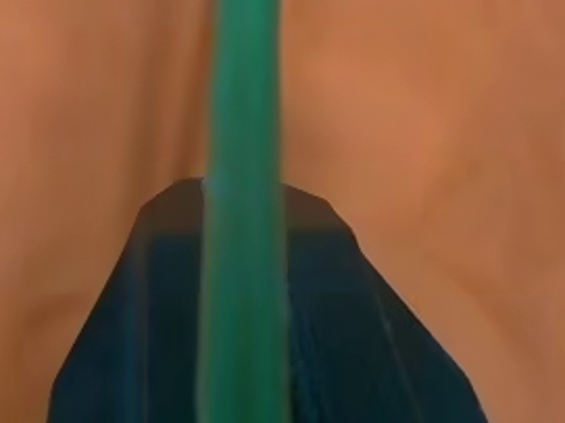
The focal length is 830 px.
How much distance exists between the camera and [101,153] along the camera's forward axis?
0.128 metres

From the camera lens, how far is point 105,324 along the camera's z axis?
0.227ft

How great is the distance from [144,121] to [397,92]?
3.9cm

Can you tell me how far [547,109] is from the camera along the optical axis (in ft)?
0.419

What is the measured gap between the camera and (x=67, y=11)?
139 mm

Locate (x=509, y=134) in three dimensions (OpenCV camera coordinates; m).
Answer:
(0.033, -0.012, 0.125)

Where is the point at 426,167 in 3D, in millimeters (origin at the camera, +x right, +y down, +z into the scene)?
(20, -7, 122)

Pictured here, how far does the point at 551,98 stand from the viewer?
129mm

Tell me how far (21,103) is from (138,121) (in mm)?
21

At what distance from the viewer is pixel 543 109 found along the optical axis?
0.419 ft

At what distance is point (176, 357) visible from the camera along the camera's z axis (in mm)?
66

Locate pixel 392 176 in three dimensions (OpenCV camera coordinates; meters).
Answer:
(0.015, -0.005, 0.121)

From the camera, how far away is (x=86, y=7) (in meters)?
0.140

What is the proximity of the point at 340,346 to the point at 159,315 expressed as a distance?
1.5cm

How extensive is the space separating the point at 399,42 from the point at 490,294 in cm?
4.3

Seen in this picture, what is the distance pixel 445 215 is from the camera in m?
0.119
